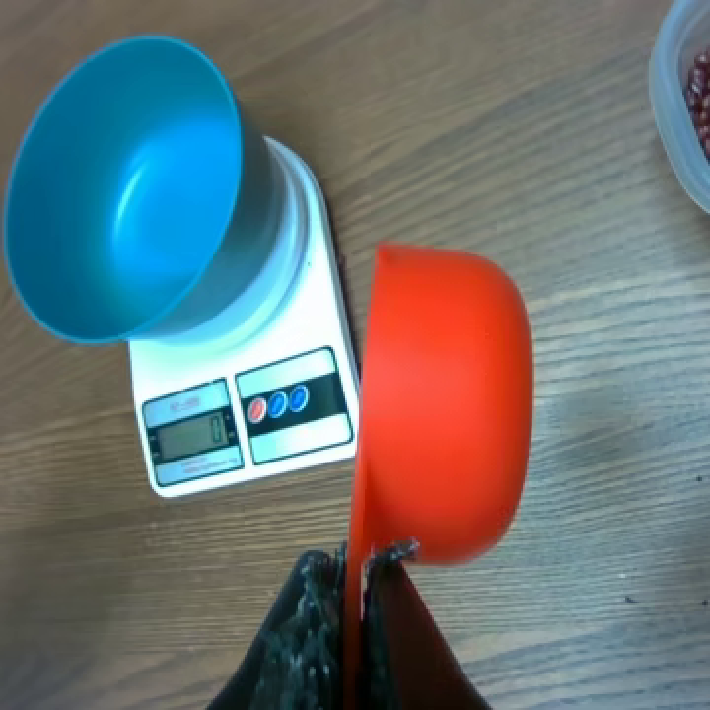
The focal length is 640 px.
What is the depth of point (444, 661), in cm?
6.3
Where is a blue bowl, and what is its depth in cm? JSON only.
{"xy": [144, 188], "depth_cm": 40.6}
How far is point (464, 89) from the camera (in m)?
0.372
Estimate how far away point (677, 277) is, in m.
0.310
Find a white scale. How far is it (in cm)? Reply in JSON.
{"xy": [245, 383], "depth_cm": 37.9}
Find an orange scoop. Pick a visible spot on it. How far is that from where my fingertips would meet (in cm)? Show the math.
Where the fingertips would meet: pixel (364, 587), depth ~ 9.5 cm
Orange scoop: pixel (446, 363), depth ~ 10.2 cm
Ahead = object depth - fingertip depth = 10.2 - 9.5 = 0.7 cm
Right of the fingertips ~ 1.3 cm
Down from the fingertips ~ -3.3 cm
Distance = sqrt(ahead**2 + right**2 + down**2) = sqrt(0.7**2 + 1.3**2 + (-3.3)**2) = 3.6 cm
